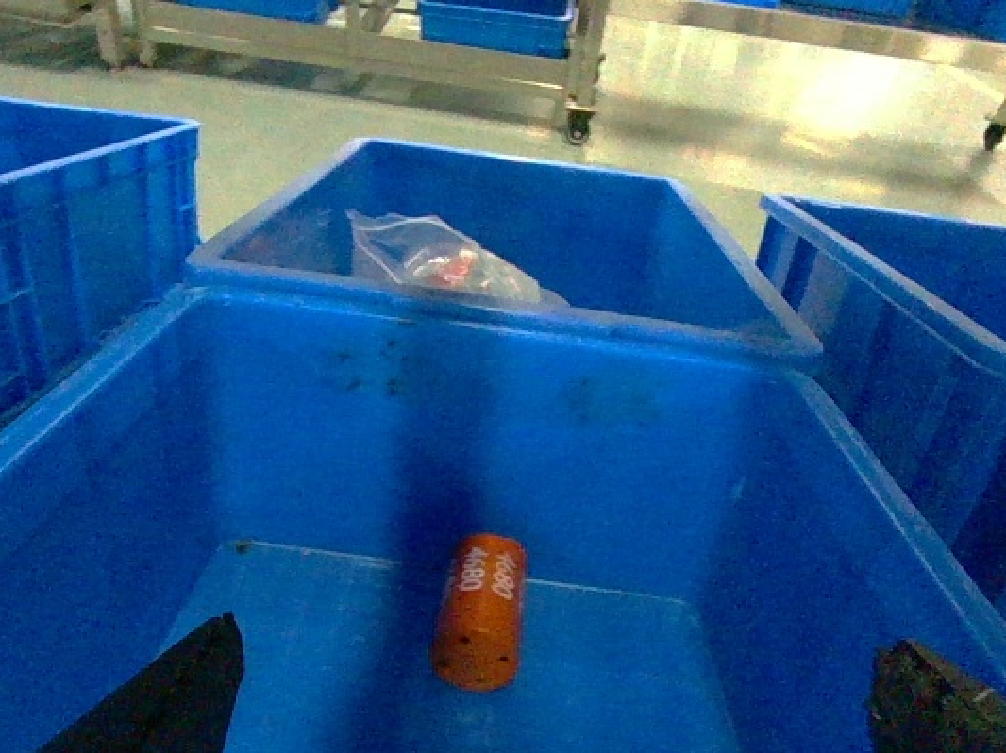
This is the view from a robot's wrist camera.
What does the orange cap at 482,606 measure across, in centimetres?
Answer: ~4.2 centimetres
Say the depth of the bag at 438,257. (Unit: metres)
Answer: ~0.634 metres
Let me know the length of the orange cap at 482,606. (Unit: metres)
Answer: ~0.089 metres
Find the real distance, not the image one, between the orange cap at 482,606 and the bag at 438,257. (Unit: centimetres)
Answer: ~34.6 centimetres
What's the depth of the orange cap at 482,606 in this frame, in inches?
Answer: ~15.6 inches
